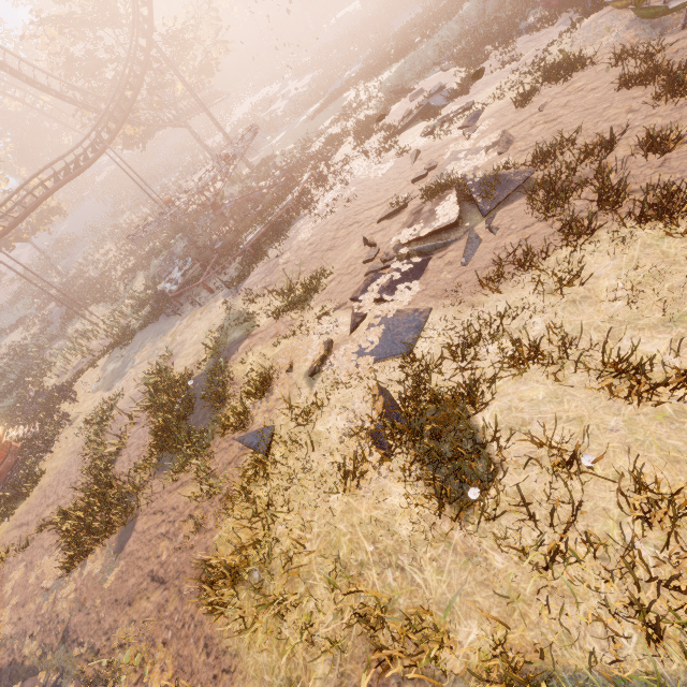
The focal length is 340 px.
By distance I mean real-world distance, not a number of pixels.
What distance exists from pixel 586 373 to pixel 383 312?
182 inches

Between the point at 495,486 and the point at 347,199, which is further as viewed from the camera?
the point at 347,199

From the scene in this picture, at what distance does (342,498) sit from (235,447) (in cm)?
396

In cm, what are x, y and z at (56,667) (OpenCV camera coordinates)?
(-646, 728, 773)

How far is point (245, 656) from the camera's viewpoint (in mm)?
4957

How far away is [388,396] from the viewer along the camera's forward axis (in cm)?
668

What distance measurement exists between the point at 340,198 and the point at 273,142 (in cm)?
2995

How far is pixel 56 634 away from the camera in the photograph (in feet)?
26.1

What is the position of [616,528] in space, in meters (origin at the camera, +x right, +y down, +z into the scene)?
(2.78, 1.88, 3.49)

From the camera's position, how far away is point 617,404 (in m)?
4.59

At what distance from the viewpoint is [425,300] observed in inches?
322

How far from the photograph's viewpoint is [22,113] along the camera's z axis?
63.5 meters

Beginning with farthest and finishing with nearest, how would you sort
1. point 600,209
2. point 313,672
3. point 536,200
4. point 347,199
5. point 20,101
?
point 20,101 > point 347,199 > point 536,200 > point 600,209 > point 313,672

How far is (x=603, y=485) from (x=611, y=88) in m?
11.1

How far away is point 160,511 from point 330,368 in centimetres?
544

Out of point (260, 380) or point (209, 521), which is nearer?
point (209, 521)

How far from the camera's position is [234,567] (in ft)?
18.7

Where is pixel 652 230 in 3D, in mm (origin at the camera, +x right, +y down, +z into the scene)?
(5310, -1949, 5910)

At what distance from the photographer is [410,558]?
167 inches

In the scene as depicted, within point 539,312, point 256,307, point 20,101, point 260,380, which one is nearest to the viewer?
point 539,312

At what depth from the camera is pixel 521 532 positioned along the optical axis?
3.89 meters

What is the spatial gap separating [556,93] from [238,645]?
16.0 metres

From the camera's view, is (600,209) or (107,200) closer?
(600,209)
